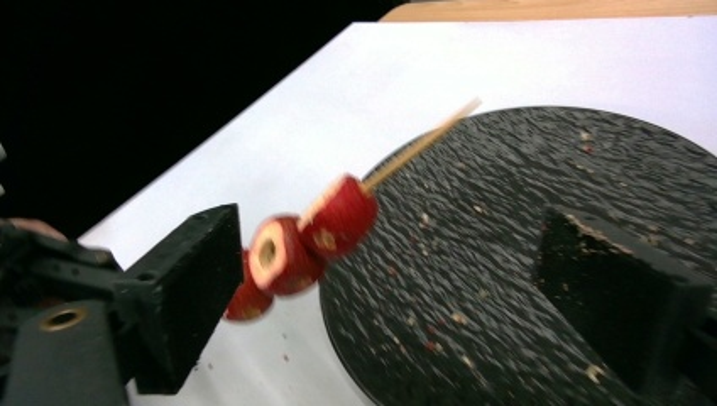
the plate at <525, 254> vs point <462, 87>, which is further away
point <462, 87>

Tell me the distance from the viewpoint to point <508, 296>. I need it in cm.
18 centimeters

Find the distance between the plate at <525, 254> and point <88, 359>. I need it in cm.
19 centimeters

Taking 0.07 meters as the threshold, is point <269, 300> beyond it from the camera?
yes

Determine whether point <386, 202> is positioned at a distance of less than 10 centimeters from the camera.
no

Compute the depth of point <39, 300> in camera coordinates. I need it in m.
0.19 meters

